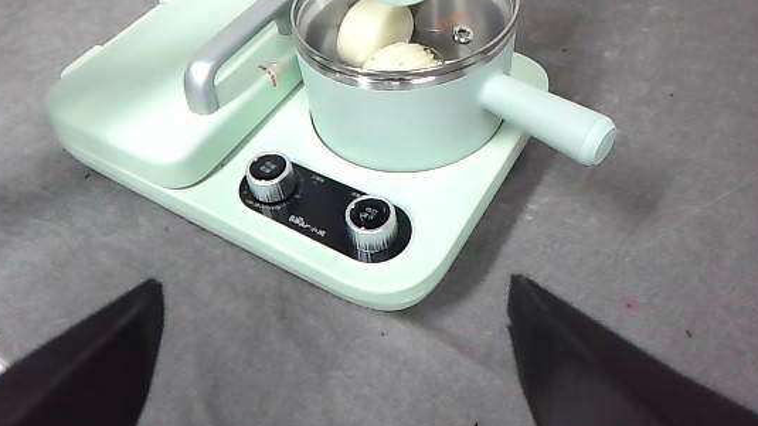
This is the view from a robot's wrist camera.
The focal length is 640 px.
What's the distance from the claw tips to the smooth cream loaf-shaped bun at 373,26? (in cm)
36.0 centimetres
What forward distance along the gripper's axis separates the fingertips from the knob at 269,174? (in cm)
30.2 centimetres
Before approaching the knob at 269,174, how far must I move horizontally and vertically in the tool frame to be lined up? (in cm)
left 4.4 centimetres and down 10.7 centimetres
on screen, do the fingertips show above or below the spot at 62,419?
above
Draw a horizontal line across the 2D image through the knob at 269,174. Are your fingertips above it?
no
